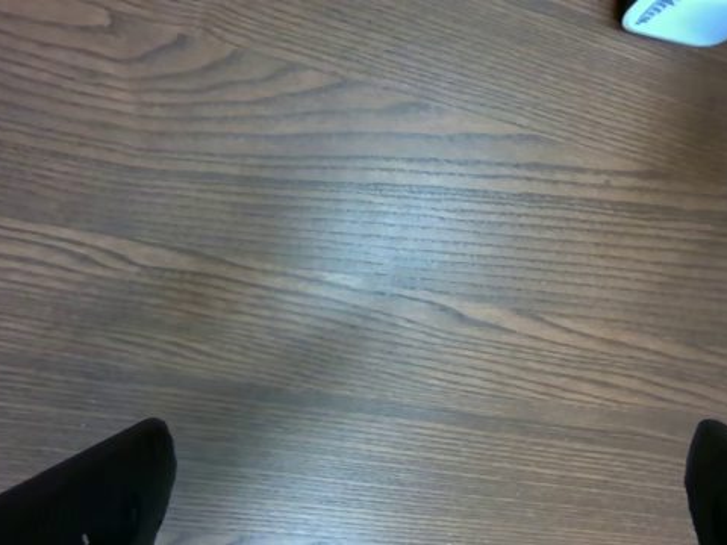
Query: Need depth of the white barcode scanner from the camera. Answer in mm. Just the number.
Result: 329
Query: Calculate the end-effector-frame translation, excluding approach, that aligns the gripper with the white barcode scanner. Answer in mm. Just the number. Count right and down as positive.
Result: 188, -79
